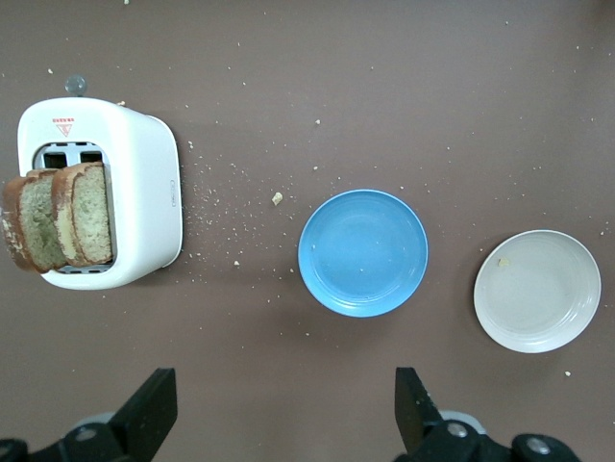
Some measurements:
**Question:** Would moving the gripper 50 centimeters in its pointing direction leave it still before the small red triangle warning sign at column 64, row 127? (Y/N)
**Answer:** N

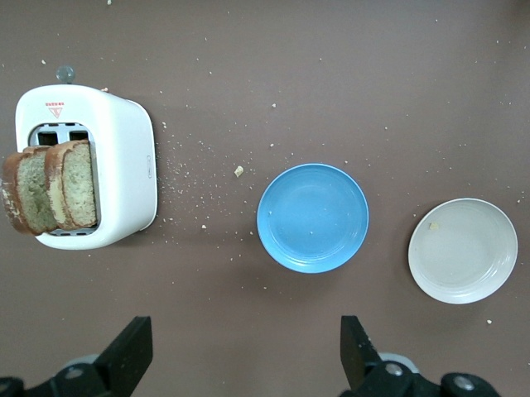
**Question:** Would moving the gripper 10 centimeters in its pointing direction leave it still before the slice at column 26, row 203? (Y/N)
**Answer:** Y

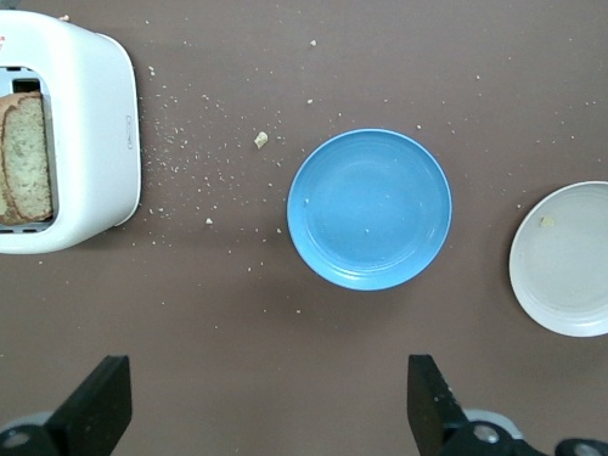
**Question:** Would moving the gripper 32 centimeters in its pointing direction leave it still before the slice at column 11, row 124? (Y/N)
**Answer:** N

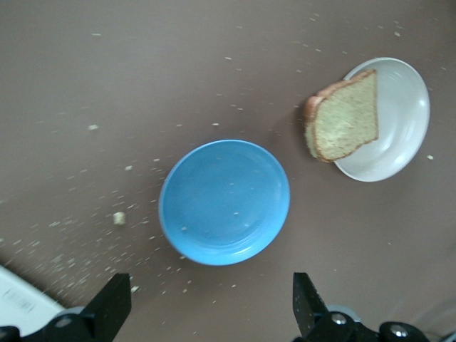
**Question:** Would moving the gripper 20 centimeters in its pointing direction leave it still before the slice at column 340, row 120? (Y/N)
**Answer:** Y

